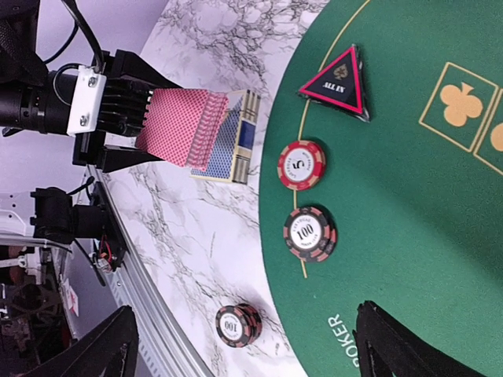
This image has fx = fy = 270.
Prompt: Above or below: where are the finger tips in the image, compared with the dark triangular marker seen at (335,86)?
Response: below

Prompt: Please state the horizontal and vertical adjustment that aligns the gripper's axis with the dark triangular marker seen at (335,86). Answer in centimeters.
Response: right 7.1 cm, up 7.3 cm

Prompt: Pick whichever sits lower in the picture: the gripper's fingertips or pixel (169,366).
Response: pixel (169,366)

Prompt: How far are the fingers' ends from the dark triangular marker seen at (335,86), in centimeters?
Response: 17.9 cm

